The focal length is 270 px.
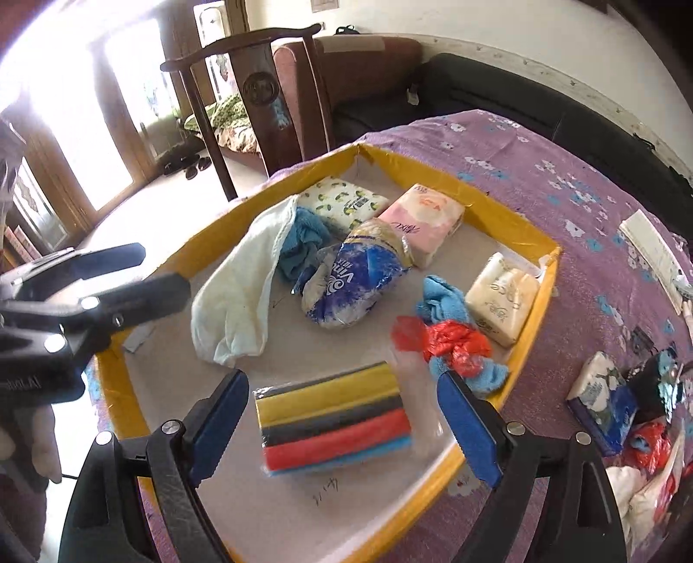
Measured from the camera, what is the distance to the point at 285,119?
2.040 feet

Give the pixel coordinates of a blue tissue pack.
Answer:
(602, 402)

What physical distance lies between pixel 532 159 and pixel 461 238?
31.7 cm

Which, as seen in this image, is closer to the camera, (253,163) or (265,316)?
(265,316)

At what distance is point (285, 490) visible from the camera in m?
0.123

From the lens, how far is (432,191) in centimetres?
22.0

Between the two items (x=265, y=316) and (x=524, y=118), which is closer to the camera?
(x=265, y=316)

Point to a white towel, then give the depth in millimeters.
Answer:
(238, 294), 155 millimeters

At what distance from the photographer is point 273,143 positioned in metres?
0.646

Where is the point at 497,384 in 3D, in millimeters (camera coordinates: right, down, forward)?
(81, 45, 118)

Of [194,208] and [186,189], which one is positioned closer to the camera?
[194,208]

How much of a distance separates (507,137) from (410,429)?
21.48 inches

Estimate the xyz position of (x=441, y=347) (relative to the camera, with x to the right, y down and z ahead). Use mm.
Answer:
(56, 27, 142)

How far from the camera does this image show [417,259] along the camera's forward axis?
194mm

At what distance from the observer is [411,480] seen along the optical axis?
12.3 centimetres

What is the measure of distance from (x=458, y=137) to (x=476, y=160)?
0.251 ft

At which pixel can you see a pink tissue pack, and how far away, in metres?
(427, 221), 0.199 metres

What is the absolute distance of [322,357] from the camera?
16.9 cm

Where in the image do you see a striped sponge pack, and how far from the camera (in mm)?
[334, 418], 132 mm

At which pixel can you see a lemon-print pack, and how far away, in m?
(347, 203), 0.215 m

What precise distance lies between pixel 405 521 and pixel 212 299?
164 mm

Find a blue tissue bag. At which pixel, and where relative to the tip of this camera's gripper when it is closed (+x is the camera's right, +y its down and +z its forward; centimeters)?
(351, 281), offset (0.5, -4.7, 3.7)

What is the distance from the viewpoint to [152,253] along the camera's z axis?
4.550 ft
